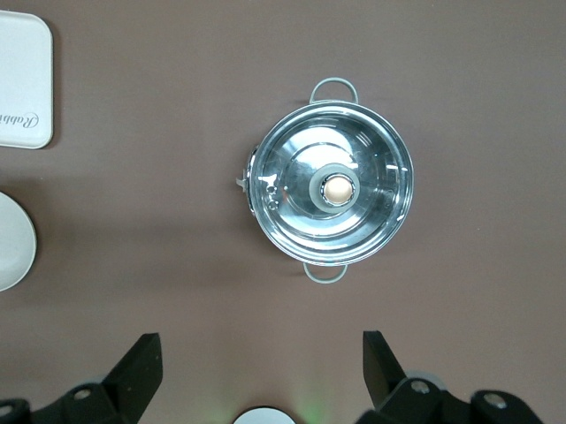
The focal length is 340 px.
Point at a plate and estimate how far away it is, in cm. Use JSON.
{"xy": [19, 243], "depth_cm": 62.4}
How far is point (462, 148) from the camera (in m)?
0.635
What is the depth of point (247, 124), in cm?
61.6
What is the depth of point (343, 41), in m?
0.598
